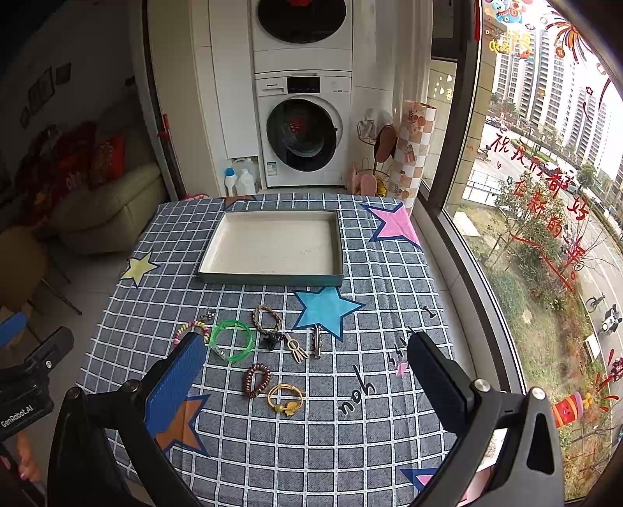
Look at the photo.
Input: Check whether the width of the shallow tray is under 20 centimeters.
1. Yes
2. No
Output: 2
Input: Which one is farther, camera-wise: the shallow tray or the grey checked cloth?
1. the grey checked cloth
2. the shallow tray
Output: 2
